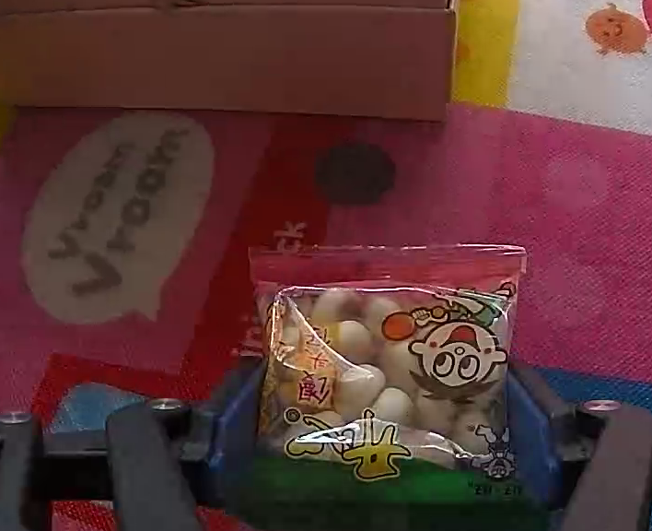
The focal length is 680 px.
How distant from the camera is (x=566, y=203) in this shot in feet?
0.728

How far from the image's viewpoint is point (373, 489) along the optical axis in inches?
4.54

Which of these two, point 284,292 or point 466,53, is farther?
point 466,53

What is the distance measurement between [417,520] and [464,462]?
0.013 m

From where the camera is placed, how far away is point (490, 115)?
0.801 ft

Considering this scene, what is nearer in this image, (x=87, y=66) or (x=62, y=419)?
(x=62, y=419)

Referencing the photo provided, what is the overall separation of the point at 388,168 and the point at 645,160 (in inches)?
3.67

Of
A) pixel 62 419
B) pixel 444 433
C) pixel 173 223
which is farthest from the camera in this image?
pixel 173 223

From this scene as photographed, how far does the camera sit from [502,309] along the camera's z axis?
123 millimetres

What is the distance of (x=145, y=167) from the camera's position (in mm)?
250

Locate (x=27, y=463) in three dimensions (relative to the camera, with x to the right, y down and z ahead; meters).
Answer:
(-0.038, 0.025, 0.079)

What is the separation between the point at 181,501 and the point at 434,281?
68 mm

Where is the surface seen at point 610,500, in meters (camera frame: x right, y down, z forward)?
(0.031, 0.027, 0.069)

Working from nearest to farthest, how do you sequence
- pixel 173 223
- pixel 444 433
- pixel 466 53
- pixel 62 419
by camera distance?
pixel 444 433 < pixel 62 419 < pixel 173 223 < pixel 466 53

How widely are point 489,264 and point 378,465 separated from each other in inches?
1.65

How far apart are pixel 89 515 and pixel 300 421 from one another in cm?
10.3

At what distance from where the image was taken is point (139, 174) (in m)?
0.248

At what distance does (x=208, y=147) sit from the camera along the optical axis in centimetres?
25.0

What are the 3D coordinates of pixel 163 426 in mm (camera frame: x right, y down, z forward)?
(-24, 23, 96)

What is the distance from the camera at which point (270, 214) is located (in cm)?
23.3

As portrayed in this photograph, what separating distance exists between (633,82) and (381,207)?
0.116 meters

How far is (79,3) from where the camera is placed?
8.62 inches

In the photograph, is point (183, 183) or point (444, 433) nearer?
point (444, 433)
